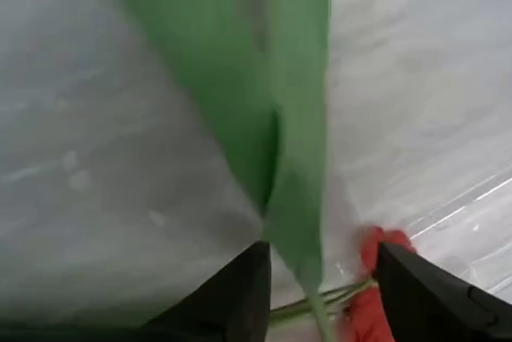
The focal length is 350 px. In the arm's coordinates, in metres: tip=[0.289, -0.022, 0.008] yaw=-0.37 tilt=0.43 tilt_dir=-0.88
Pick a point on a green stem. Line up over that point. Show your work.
Green stem: at (303, 206)
Spot straight below the gripper: (313, 241)
Error right in the image ~ -0.005 m
Error up in the image ~ 0.015 m
Image right, in the arm's axes = (cos(yaw), sin(yaw)) = (cos(-0.37), sin(-0.37)) = (0.932, -0.362)
Image up, in the arm's axes = (-sin(yaw), cos(yaw)) = (0.362, 0.932)
Move = error right * image right + error up * image up = -0.005 * (0.932, -0.362) + 0.015 * (0.362, 0.932) = (0.001, 0.016) m
Goal = tip + move = (0.289, -0.022) + (0.001, 0.016) = (0.290, -0.006) m
Length of the move = sqrt(0.001**2 + 0.016**2) = 0.016 m
Lined up before moving (within 0.02 m)? 0.016 < 0.02, so yes
